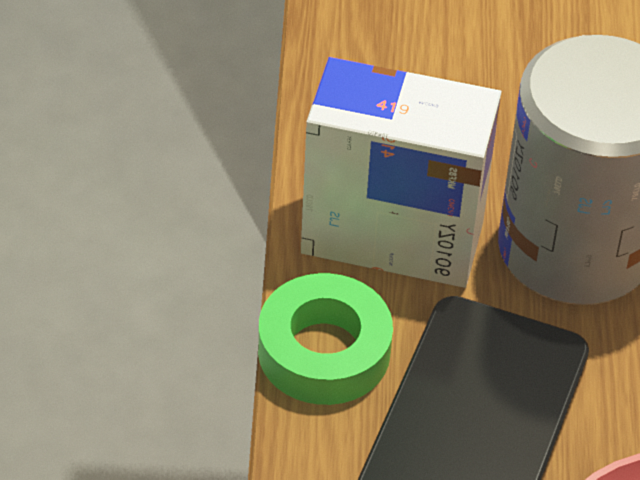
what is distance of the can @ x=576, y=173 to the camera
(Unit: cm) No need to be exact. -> The range from the camera to the can @ x=576, y=173 is 98 cm.
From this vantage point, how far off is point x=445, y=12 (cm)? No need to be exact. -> Looking through the camera, point x=445, y=12 is about 117 cm away.
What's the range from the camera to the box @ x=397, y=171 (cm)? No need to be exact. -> The distance between the lens and the box @ x=397, y=171 is 100 cm.
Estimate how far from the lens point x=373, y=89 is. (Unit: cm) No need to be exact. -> The picture puts point x=373, y=89 at a depth of 101 cm.
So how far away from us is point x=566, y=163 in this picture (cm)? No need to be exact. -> The scene depth at point x=566, y=163 is 98 cm.
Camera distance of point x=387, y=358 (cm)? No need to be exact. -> In this image, the depth of point x=387, y=358 is roughly 101 cm.
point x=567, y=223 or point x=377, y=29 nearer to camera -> Between point x=567, y=223 and point x=377, y=29, the lens is nearest to point x=567, y=223.
